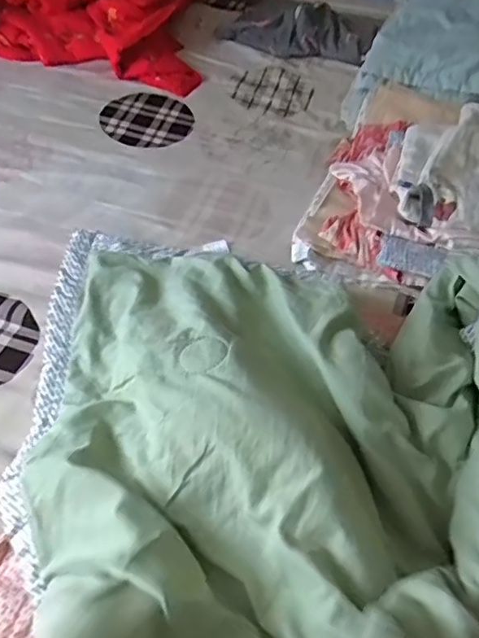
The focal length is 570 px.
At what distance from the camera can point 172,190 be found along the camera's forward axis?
40.20 inches

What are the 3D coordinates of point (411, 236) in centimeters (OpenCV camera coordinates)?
(27.3, -13.1, 89.9)

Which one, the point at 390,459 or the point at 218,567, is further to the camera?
the point at 390,459

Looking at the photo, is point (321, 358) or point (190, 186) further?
point (190, 186)

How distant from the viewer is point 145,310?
77.1 centimetres

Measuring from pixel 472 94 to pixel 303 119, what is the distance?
332 mm

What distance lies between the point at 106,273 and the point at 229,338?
0.841 feet

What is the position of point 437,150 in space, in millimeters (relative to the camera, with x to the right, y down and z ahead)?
(342, -292, 969)

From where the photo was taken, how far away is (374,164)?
1.010 m

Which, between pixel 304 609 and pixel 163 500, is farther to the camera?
pixel 163 500

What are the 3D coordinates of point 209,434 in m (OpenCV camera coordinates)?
(-0.030, 0.115, 0.587)

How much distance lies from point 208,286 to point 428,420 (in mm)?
330

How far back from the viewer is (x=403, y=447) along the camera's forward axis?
62.6 cm

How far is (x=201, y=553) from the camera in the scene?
56.3 centimetres

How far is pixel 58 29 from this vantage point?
129.6 cm

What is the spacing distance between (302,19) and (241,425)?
1.072 metres

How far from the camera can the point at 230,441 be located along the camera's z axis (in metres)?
0.574

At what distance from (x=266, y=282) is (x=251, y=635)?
443 millimetres

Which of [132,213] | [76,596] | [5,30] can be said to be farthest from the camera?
[5,30]

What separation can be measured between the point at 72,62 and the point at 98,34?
0.087 m

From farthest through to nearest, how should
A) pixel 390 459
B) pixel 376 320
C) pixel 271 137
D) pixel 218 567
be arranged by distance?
pixel 271 137, pixel 376 320, pixel 390 459, pixel 218 567

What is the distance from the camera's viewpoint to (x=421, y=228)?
2.927ft

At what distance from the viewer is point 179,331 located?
71.6 centimetres
